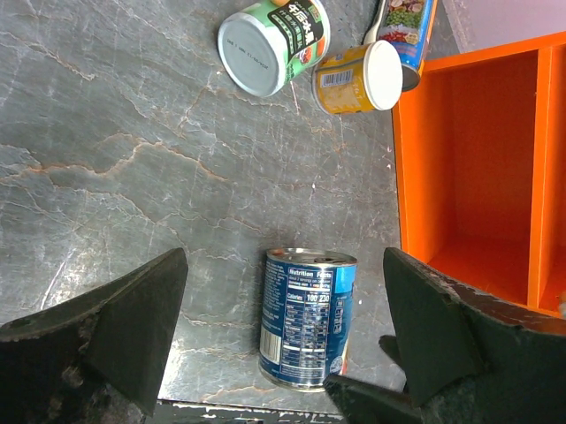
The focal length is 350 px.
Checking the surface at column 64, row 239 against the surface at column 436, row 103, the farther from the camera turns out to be the surface at column 436, row 103.
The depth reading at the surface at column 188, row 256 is 28.0cm.
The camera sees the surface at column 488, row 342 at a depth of 6.9cm.
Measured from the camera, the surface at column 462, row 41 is 68.2cm away.
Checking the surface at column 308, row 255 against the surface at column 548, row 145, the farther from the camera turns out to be the surface at column 548, row 145.
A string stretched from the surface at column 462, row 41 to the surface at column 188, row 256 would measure 69.7cm.
